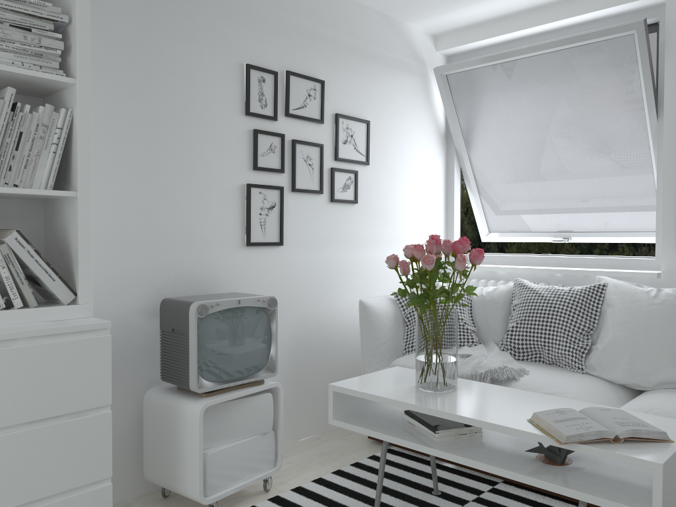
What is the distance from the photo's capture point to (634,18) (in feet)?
10.9

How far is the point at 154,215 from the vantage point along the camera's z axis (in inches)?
98.9

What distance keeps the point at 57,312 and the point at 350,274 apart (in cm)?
182

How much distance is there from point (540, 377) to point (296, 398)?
49.6 inches

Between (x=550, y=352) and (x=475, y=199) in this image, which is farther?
(x=475, y=199)

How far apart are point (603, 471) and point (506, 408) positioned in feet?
1.12

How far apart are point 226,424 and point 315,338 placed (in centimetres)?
97

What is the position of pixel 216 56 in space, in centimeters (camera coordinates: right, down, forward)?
(-57, -92, 273)

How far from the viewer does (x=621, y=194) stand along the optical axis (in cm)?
361

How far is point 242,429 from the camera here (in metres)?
2.40

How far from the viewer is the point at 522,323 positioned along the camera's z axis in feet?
10.1

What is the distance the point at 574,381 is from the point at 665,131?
4.77 feet

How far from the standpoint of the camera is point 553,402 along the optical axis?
2.09 meters

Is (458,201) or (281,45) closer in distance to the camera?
(281,45)

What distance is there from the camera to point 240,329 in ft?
7.83

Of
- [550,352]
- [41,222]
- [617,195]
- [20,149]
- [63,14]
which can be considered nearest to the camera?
[20,149]

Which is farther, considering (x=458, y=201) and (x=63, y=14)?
(x=458, y=201)

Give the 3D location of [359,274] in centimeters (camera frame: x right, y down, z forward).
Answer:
(13, 13, 350)

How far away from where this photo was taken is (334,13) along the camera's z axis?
130 inches

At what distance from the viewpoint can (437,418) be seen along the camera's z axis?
222cm

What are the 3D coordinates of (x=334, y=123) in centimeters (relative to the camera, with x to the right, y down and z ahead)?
(-2, -73, 332)

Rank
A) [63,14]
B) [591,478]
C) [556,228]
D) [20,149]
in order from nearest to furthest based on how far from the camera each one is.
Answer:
1. [591,478]
2. [20,149]
3. [63,14]
4. [556,228]

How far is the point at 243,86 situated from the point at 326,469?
188 cm
